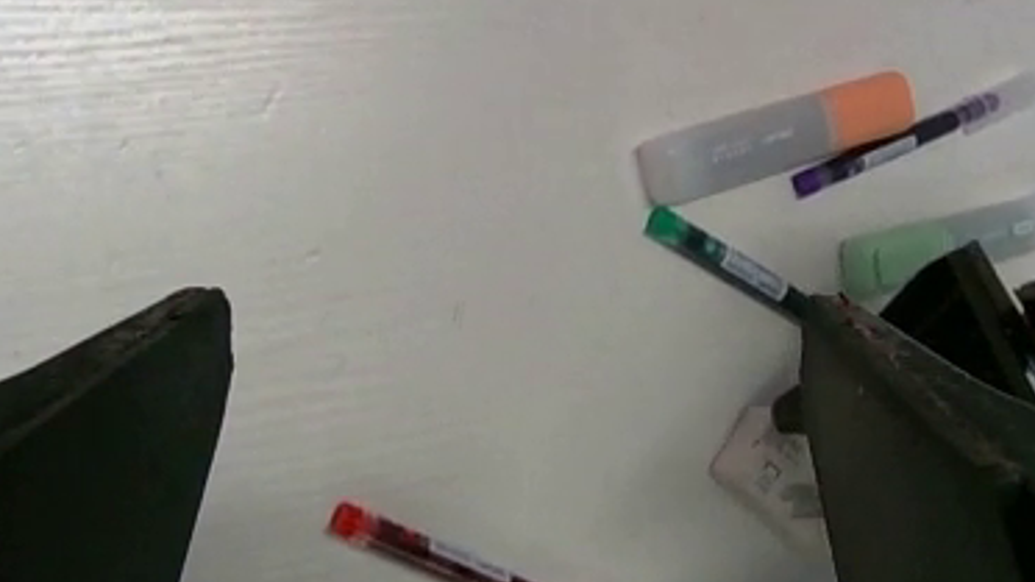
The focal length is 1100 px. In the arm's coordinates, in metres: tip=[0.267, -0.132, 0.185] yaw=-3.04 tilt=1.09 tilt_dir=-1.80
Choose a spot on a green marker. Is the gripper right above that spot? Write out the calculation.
Green marker: pixel (666, 226)
Where the gripper would land: (202, 316)
Gap right in the image ≈ 0.150 m
Gap up in the image ≈ 0.031 m
Image right, in the arm's axes = (cos(yaw), sin(yaw)) = (cos(-3.04), sin(-3.04)) = (-0.995, -0.101)
Image up, in the arm's axes = (-sin(yaw), cos(yaw)) = (0.101, -0.995)
Move = gap right × image right + gap up × image up = 0.150 × (-0.995, -0.101) + 0.031 × (0.101, -0.995) = (-0.146, -0.046) m
New position = tip + move = (0.267, -0.132) + (-0.146, -0.046) = (0.121, -0.178) m
Length of the move = √((-0.146)² + (-0.046)²) = 0.153 m
Lined up (within 0.02 m)? 0.153 ≥ 0.02, so no
